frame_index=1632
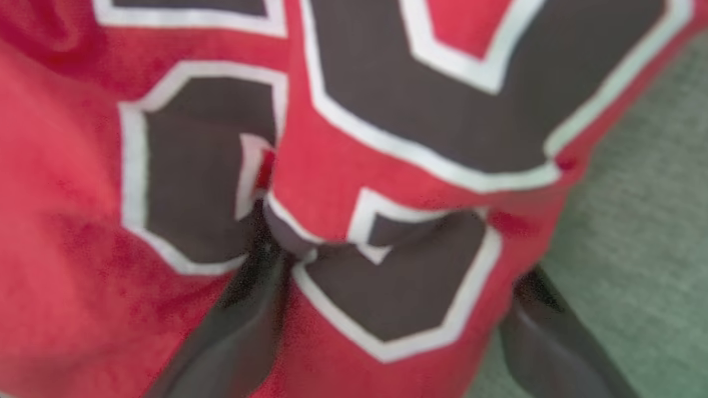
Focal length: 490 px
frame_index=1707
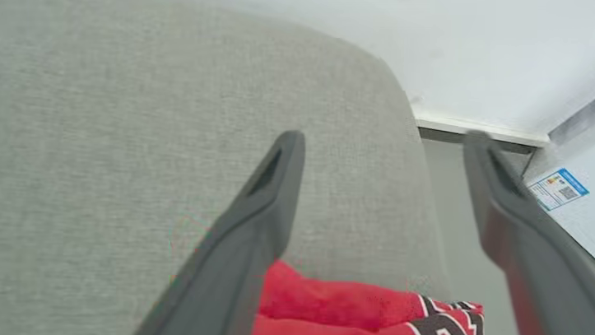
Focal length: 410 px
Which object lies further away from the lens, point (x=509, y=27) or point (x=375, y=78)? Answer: Point (x=509, y=27)
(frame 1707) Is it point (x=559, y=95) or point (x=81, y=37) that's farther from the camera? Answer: Point (x=559, y=95)
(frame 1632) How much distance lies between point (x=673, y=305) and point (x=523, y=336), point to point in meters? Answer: ~0.027 meters
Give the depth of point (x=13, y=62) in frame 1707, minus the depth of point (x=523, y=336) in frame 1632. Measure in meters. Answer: 0.191 meters
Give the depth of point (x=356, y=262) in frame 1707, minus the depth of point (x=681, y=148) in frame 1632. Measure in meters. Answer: 0.196 meters
